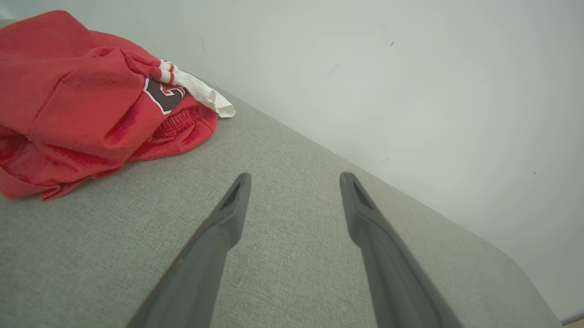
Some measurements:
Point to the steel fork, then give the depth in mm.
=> I don't see any steel fork in this image.
Please identify which of the surface at x=279, y=115 and the surface at x=273, y=257 is nearest the camera.
=> the surface at x=273, y=257
Which is further off, the surface at x=490, y=246 or the surface at x=438, y=226?
=> the surface at x=490, y=246
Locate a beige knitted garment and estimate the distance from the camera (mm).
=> I can't tell, because I don't see any beige knitted garment.
